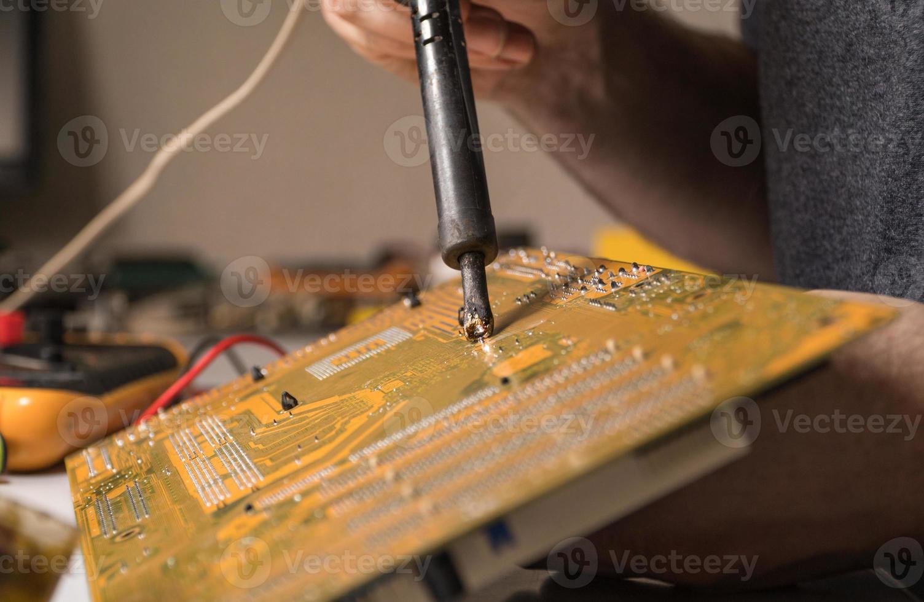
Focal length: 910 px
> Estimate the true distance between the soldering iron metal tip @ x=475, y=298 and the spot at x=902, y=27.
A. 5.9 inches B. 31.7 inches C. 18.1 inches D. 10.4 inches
D. 10.4 inches
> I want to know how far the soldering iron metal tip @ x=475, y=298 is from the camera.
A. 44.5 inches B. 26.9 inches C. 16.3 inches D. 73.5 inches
C. 16.3 inches
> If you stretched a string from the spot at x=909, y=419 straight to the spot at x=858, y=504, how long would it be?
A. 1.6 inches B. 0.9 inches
A. 1.6 inches
